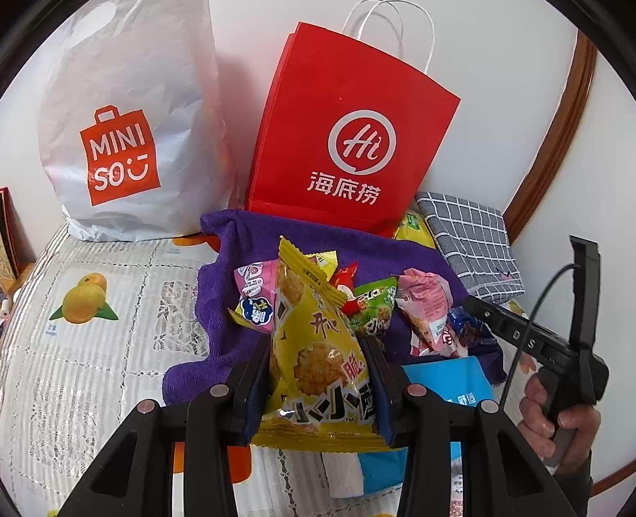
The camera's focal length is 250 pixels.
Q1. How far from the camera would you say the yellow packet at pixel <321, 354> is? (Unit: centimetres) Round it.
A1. 8 cm

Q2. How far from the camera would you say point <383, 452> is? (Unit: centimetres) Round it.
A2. 11 cm

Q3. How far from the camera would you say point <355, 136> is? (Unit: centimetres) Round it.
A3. 26 cm

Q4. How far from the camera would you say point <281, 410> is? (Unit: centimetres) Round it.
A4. 7 cm

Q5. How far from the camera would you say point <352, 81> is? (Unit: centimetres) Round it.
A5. 22 cm

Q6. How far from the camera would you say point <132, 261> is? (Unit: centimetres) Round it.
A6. 22 cm

